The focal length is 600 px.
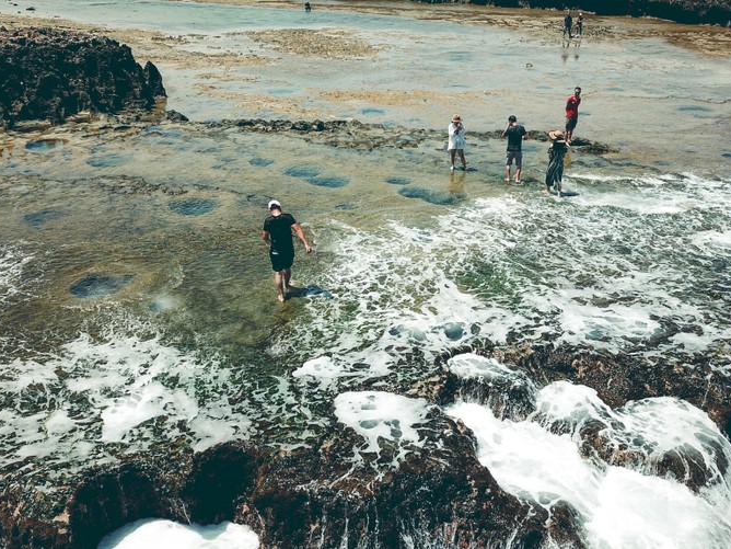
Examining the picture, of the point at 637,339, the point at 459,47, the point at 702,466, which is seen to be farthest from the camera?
the point at 459,47

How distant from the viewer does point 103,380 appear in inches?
351

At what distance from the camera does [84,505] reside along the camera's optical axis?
7281 mm

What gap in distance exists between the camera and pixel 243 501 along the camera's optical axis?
24.8 feet

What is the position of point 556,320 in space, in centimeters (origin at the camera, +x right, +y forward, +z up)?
(319, 976, -77)

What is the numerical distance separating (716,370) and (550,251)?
165 inches

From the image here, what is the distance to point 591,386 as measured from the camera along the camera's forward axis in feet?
28.1

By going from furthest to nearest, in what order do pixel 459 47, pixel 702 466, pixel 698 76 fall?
pixel 459 47 → pixel 698 76 → pixel 702 466

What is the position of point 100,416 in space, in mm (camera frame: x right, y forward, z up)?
(-3518, 8267, -1897)

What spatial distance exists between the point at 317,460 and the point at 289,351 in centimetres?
227

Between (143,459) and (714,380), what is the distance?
7.80 m

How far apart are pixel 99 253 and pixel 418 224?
6577 mm

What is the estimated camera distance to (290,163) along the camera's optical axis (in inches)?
664

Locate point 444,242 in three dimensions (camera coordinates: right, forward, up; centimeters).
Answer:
(166, 1235, 66)

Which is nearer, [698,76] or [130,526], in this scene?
[130,526]

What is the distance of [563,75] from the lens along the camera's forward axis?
28248mm

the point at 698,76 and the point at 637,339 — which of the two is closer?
the point at 637,339

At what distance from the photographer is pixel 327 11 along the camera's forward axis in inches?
2199

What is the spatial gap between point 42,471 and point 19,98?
757 inches

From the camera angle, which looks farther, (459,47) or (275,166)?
(459,47)

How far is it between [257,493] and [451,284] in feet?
17.2

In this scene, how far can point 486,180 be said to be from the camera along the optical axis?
51.0 feet

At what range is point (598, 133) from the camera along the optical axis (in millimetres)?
19269
